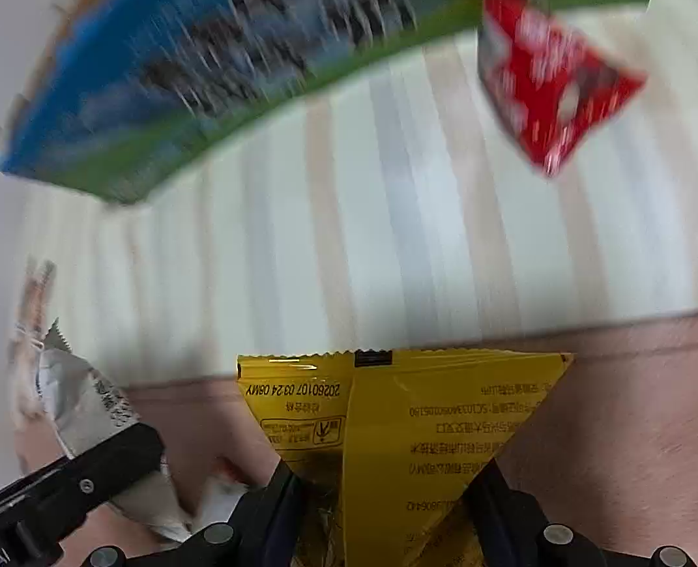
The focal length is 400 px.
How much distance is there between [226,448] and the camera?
0.626 ft

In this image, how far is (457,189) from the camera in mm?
151

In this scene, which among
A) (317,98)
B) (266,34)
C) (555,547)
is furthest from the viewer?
(317,98)

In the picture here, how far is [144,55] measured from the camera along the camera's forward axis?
5.92 inches

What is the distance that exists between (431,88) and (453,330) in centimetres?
10.7

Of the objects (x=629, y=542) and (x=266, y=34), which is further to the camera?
(x=266, y=34)

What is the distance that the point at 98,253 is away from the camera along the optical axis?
26.2 centimetres

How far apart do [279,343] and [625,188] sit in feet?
0.521

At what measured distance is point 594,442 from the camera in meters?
0.114

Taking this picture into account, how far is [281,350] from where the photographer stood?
0.180 metres

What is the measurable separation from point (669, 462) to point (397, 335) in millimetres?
118

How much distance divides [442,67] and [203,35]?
0.358 ft

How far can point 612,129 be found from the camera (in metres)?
0.124

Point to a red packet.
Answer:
[553, 81]

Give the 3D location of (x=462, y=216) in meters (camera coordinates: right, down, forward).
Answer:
(0.043, -0.027, 0.149)

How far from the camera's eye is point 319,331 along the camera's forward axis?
0.172 m

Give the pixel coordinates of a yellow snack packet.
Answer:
(390, 433)

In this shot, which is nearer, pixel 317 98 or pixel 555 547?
pixel 555 547

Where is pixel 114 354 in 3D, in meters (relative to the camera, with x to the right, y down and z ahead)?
(-0.163, 0.042, 0.241)
